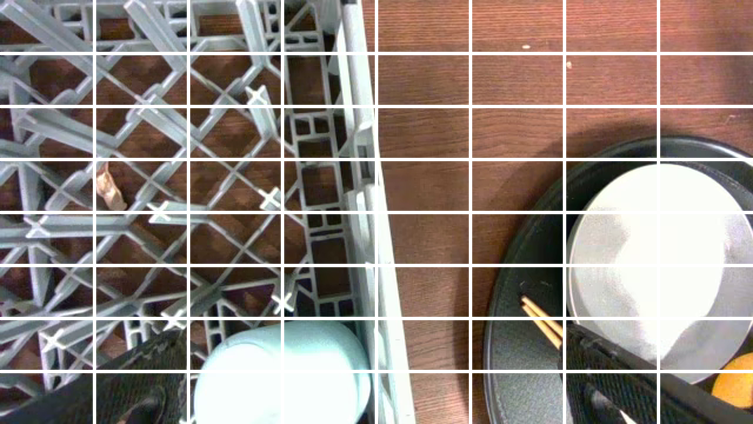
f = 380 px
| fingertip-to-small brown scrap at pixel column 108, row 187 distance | 25.7 centimeters |
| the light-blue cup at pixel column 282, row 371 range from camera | 17.4 centimeters |
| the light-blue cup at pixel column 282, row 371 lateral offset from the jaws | left 4.3 centimeters |
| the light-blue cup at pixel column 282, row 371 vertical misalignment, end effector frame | down 7.0 centimeters |
